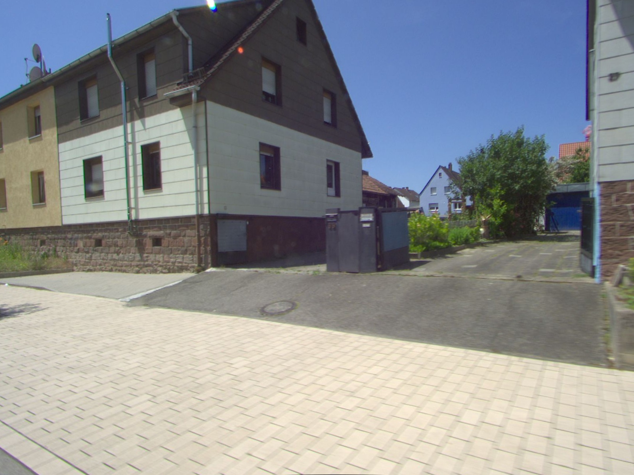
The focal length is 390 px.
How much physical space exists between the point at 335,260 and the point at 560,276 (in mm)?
4559

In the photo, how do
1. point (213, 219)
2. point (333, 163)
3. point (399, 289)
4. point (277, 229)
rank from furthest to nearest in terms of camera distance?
1. point (333, 163)
2. point (277, 229)
3. point (213, 219)
4. point (399, 289)

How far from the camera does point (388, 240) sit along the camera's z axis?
342 inches

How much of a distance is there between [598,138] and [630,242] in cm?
224

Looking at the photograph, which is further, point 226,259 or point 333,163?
point 333,163

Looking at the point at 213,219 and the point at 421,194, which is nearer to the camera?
the point at 213,219

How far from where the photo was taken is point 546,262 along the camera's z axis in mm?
8727

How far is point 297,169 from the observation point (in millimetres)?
14522

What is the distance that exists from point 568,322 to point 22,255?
64.1ft

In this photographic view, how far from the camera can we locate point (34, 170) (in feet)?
59.1

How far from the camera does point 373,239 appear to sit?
27.8ft

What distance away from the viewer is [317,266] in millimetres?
11016

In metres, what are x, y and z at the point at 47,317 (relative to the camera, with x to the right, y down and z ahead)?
(-5.07, 1.46, 7.53)

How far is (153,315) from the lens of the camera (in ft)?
24.0

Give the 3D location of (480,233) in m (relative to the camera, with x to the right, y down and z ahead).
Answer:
(5.69, -0.13, 13.26)

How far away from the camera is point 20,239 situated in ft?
64.0

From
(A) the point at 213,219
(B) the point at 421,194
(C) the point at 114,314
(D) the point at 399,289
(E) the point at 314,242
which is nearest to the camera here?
(D) the point at 399,289

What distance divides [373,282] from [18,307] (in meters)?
7.63

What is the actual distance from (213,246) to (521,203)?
15.0 metres

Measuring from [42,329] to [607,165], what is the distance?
9.44 metres

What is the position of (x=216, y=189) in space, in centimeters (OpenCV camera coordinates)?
(-291, -135, 1148)

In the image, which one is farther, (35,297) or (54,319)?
(35,297)

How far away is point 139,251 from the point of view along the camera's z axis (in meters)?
13.5
